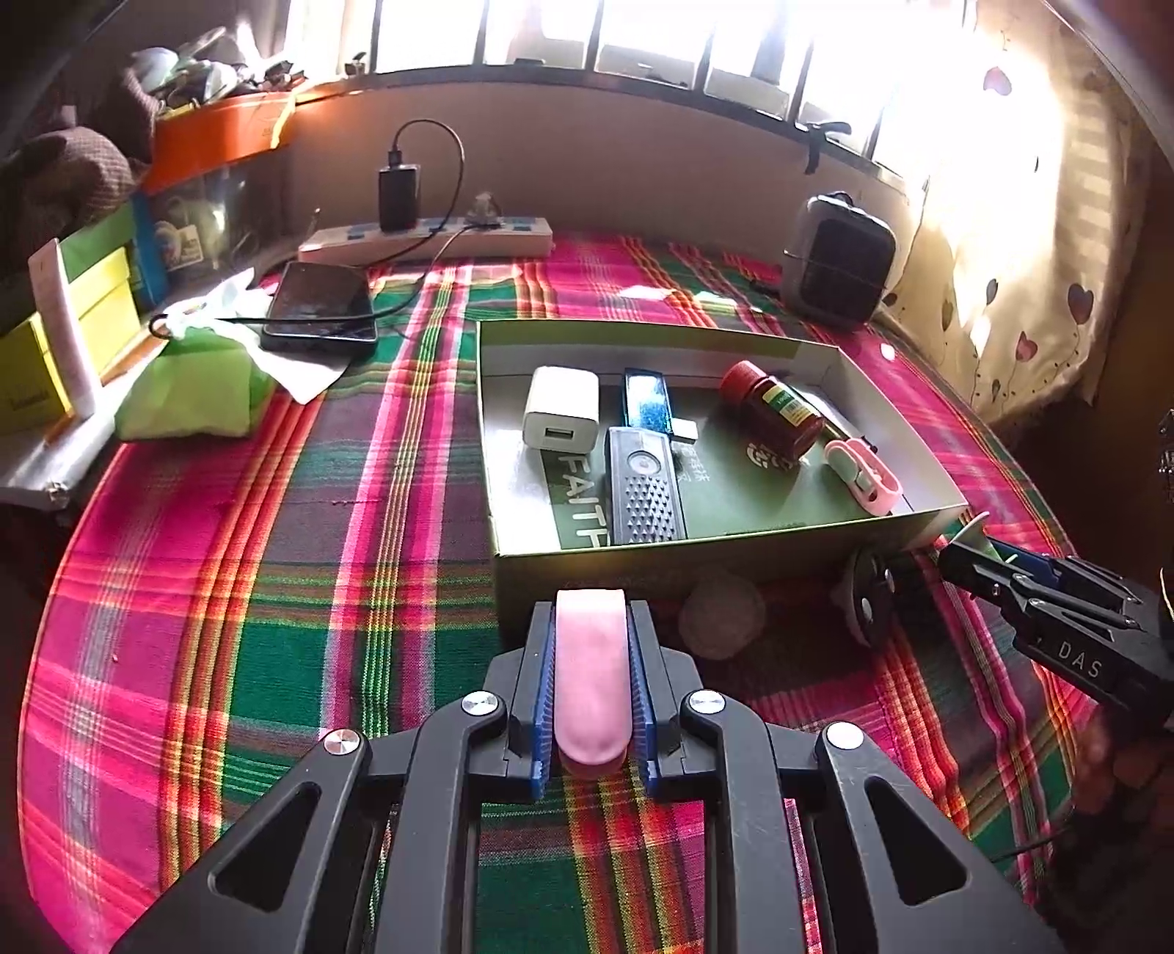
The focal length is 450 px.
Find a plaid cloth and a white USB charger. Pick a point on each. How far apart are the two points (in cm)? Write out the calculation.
Plaid cloth: at (221, 588), depth ~ 13.3 cm
White USB charger: at (562, 417), depth ~ 19.1 cm
Difference in the image plane ~ 15.0 cm
Depth difference = 19.1 - 13.3 = 5.8 cm
Distance = sqrt(difference in the image plane**2 + depth difference**2) = sqrt(15.0**2 + 5.8**2) = 16.1 cm
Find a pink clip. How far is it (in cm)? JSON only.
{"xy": [863, 474], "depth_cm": 21.0}
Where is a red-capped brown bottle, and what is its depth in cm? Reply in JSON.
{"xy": [771, 412], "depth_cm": 21.6}
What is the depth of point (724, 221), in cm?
51.1
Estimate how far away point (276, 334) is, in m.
0.20
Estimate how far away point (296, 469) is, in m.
0.18
